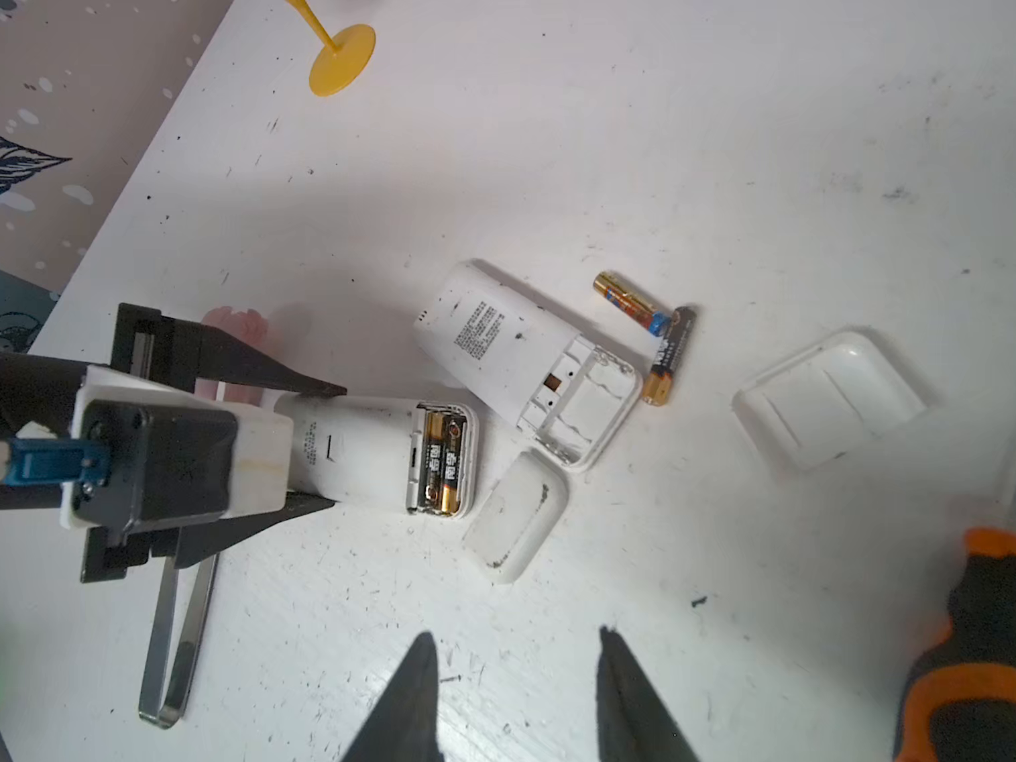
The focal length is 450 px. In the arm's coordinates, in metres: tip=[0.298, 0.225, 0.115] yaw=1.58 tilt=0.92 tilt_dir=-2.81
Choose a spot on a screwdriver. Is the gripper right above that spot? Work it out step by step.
Screwdriver: at (964, 728)
Spot straight below the gripper: (612, 624)
Offset right in the picture ~ 0.098 m
Offset up in the picture ~ -0.022 m
Picture right, in the arm's axes = (cos(yaw), sin(yaw)) = (cos(1.58), sin(1.58)) = (-0.009, 1.000)
Picture up, in the arm's axes = (-sin(yaw), cos(yaw)) = (-1.000, -0.009)
Move = offset right * picture right + offset up * picture up = 0.098 * (-0.009, 1.000) + (-0.022) * (-1.000, -0.009) = (0.021, 0.098) m
Target = tip + move = (0.298, 0.225) + (0.021, 0.098) = (0.319, 0.323) m
Distance to move = sqrt(0.021**2 + 0.098**2) = 0.100 m
Lined up (within 0.02 m)? 0.100 >= 0.02, so no
